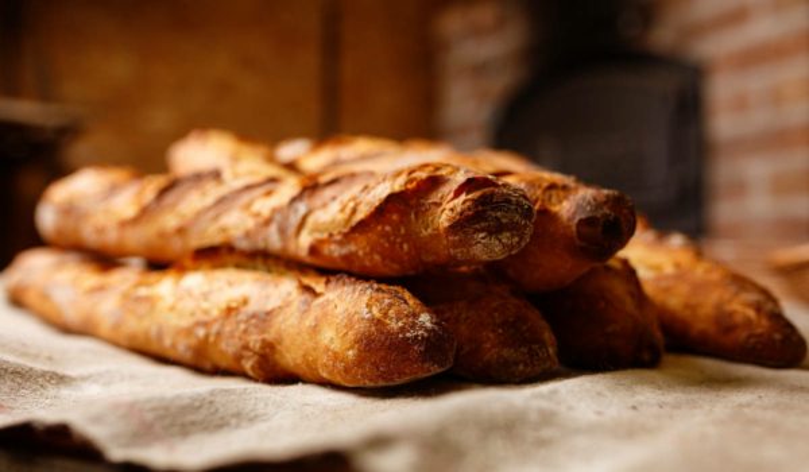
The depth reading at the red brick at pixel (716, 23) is 2.34m.
